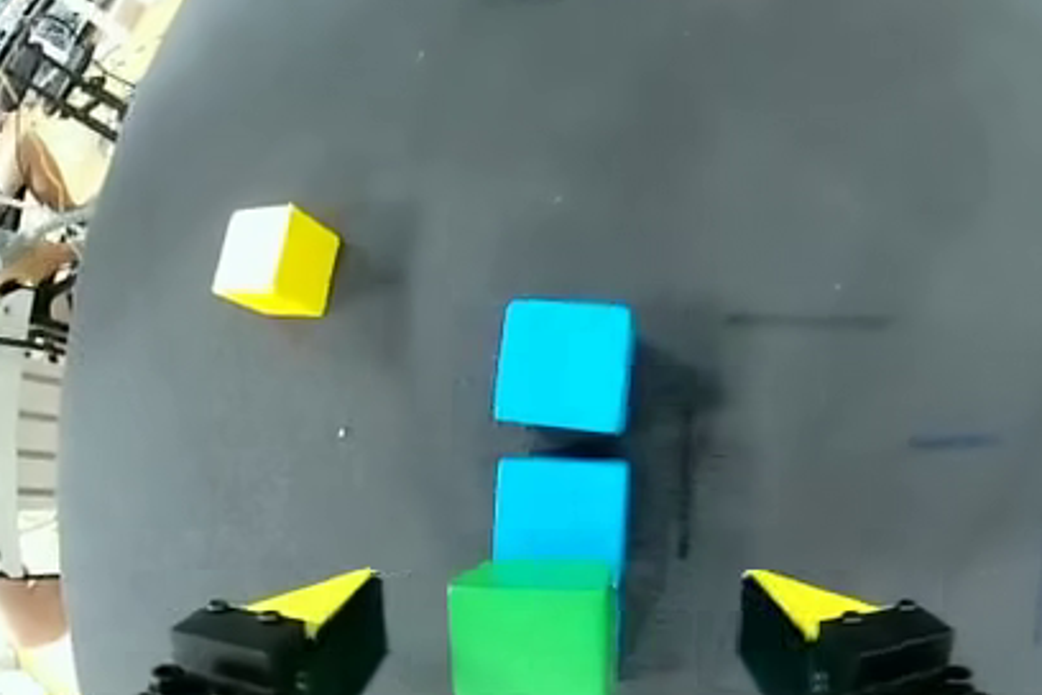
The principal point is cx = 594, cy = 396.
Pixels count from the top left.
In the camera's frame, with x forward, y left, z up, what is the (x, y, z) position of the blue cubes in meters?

(0.128, 0.003, 0.005)

